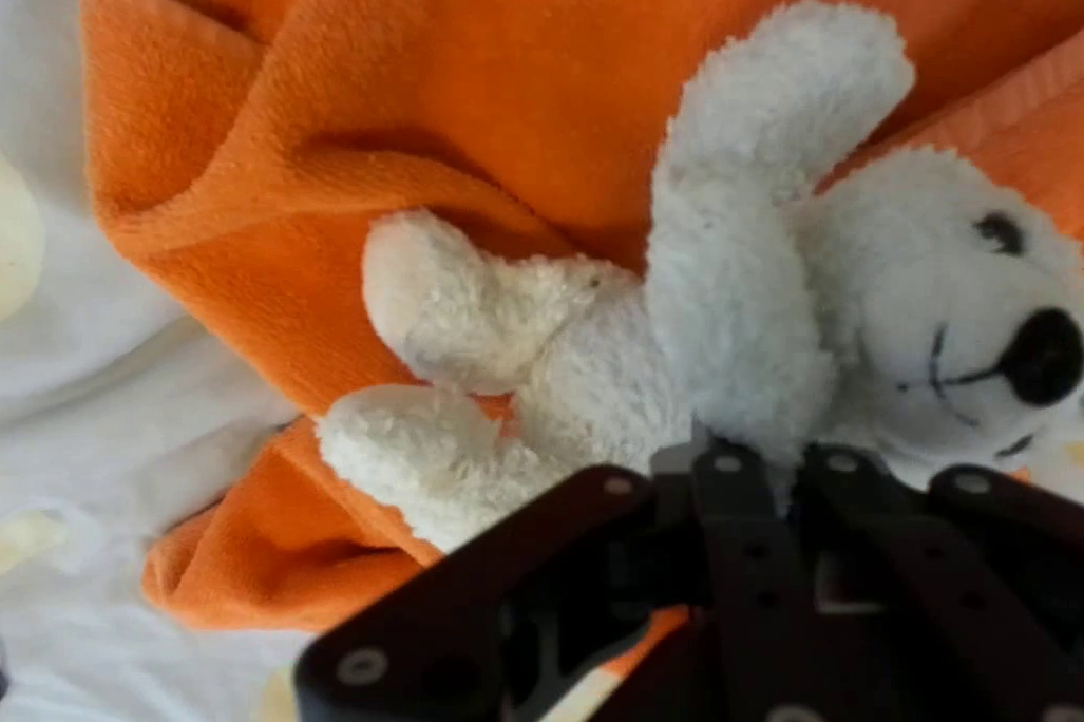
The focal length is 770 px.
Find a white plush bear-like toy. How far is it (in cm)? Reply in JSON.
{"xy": [861, 314], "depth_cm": 16.3}
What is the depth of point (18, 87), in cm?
21.8
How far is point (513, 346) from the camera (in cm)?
21.2
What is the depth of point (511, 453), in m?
0.197
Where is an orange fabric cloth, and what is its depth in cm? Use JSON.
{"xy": [321, 94], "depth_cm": 18.8}
